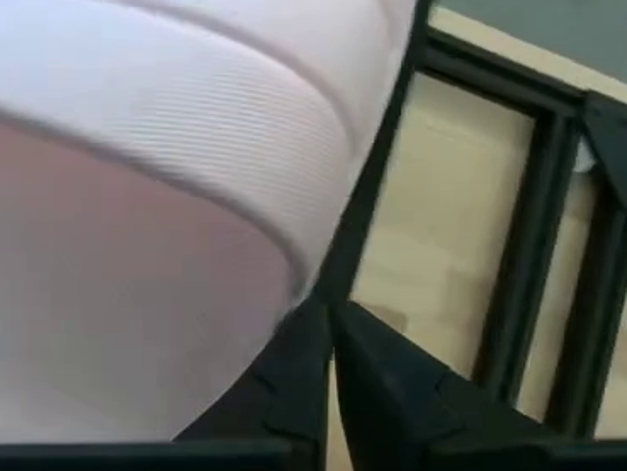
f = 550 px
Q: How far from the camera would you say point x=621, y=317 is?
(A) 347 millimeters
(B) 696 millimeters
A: (A)
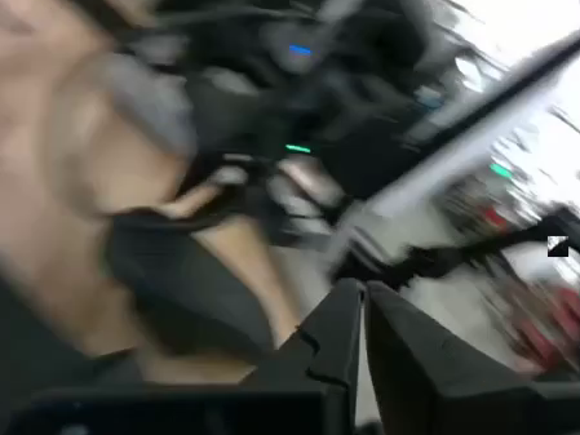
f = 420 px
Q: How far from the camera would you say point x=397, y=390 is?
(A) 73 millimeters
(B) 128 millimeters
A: (A)
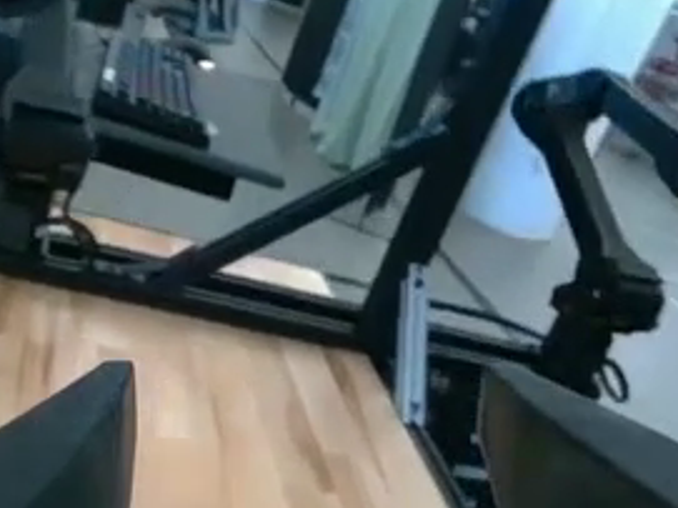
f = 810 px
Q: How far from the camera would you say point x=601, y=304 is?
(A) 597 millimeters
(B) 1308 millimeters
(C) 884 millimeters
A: (C)
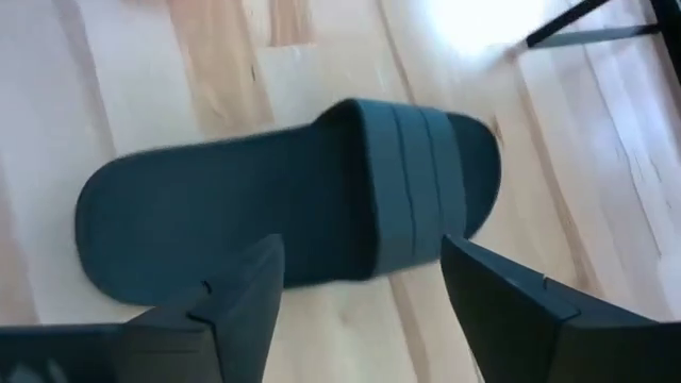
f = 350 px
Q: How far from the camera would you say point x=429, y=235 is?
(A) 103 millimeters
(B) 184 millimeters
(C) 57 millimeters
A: (B)
